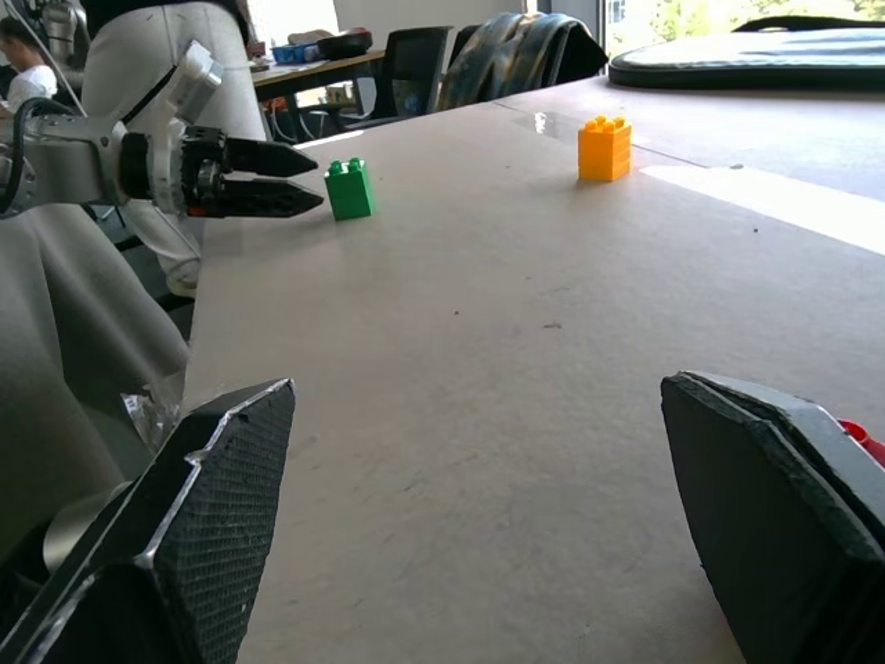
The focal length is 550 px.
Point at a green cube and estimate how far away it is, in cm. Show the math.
Location: (349, 186)
Edges: (344, 164), (355, 217)
Span in pixels = sqrt((355 - 344)^2 + (217 - 164)^2) = 54 px
Actual span: about 4.1 cm
Depth = focal length * actual span / span in pixels = 550 * 4.1 / 54 = 41.8 cm
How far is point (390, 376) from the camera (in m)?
0.250
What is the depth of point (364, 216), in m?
0.443
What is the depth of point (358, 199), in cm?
43.5
